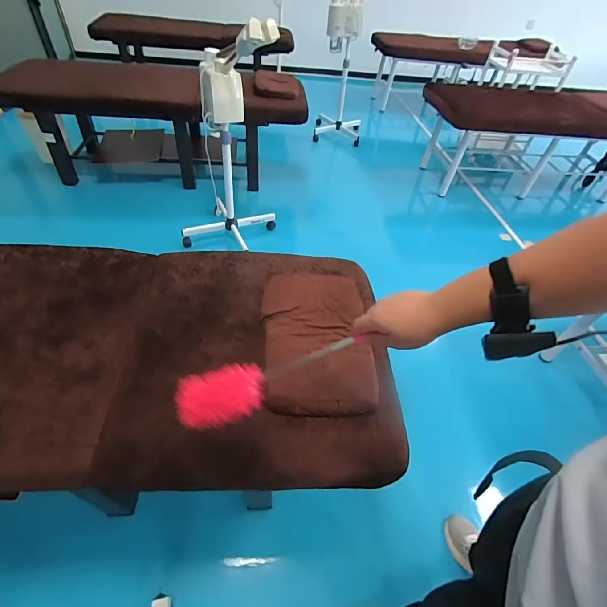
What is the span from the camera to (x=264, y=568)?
1006 mm

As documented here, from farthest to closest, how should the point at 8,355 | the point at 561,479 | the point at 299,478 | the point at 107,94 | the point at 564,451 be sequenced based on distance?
the point at 107,94 > the point at 564,451 > the point at 8,355 > the point at 299,478 > the point at 561,479

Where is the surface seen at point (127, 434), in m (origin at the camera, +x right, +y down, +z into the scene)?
(-0.347, 0.258, 0.678)

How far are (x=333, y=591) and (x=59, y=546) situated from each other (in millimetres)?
804

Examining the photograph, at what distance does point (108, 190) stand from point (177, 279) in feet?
4.825

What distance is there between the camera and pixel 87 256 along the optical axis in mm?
1011

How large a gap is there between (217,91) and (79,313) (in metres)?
1.129

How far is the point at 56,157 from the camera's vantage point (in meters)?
2.042

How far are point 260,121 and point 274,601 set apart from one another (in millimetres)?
2206

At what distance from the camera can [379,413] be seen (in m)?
0.787

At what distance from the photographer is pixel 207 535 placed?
3.333 ft

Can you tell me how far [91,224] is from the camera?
1.896 meters

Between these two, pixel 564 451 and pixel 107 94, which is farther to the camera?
pixel 107 94

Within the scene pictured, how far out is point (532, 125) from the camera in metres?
2.149

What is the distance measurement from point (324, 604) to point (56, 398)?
91.1 cm

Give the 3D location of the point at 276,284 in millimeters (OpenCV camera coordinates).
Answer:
(-76, -53, 967)

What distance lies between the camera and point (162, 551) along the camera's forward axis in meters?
0.969

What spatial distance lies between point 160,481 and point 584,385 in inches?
64.29

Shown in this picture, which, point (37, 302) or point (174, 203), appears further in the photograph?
point (174, 203)

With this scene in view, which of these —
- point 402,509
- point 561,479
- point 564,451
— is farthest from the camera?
point 564,451

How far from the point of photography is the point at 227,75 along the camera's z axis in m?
1.467

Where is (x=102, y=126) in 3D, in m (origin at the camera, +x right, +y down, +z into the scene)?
(-1.362, -1.195, 2.337)
